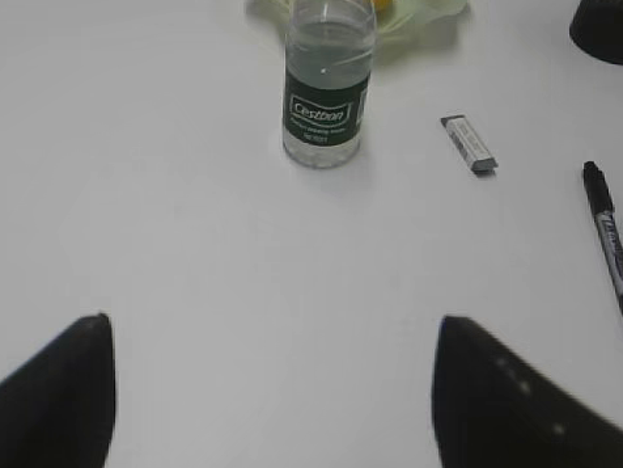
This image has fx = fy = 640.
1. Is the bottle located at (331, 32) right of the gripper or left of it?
The bottle located at (331, 32)? right.
